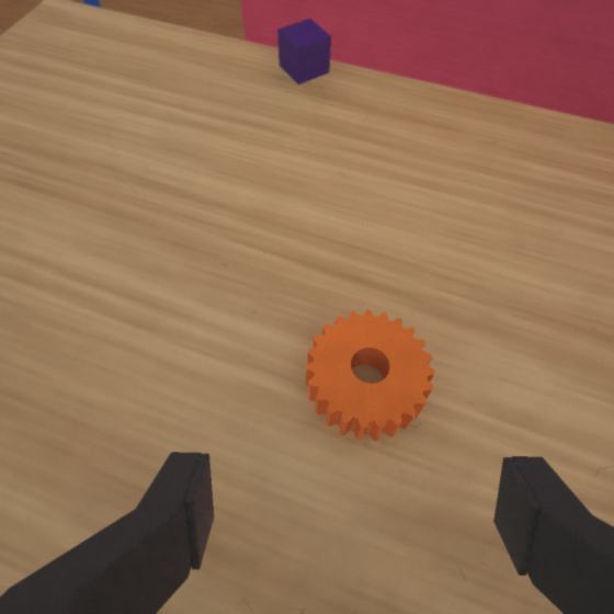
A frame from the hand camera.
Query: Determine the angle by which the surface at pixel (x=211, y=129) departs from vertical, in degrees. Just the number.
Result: 90
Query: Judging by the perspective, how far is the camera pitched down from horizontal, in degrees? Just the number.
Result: 59
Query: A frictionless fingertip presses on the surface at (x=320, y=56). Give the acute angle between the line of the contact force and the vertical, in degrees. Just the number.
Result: 90
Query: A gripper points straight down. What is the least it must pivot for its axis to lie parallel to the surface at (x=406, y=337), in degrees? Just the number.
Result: 90
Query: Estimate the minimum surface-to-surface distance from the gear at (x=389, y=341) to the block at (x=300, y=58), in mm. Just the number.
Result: 168
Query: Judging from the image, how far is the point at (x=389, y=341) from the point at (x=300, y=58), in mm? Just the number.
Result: 184
